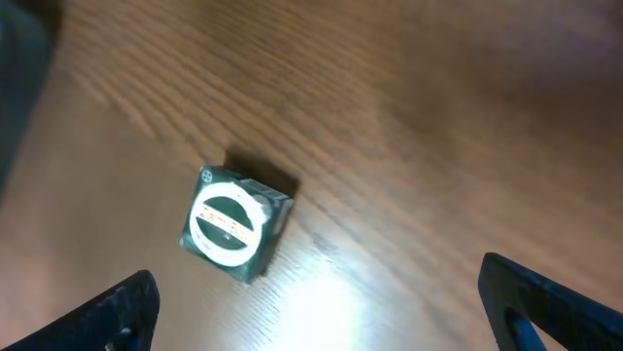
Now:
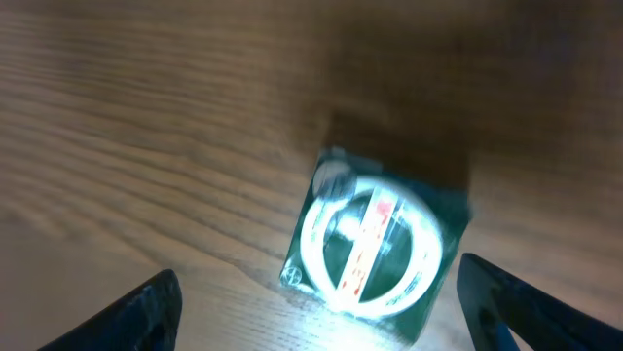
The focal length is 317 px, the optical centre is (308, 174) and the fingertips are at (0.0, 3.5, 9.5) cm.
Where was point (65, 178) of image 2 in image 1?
[170, 93]
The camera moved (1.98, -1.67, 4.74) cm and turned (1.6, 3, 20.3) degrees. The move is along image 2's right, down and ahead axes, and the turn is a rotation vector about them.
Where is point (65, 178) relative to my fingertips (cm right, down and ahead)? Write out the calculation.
Match in image 1: (170, 93)
Lens distortion: small
With the camera's turn undone = (170, 93) rotated by (-1.6, -3, -20.3) degrees = (132, 157)
Shift in x = 132 - 65 = 67 px
Pixels from centre = 132 - 308 = -176 px
Depth = (focal length * move right - pixels from centre * move ahead) / shift = (317 * 1.98 - (-176) * 4.74) / 67 = (627.66 - (-834.24)) / 67 = 1461.9 / 67 = 21.8 cm
Right of the camera ~ -16.9 cm
Down from the camera ~ 0.3 cm
Offset = (right, down, depth) - fingertips = (-16.9, 0.3, 21.8) - (0.0, 3.5, 9.5) = (-16.9, -3.2, 12.3) cm
Is that point where the fingertips would close? no
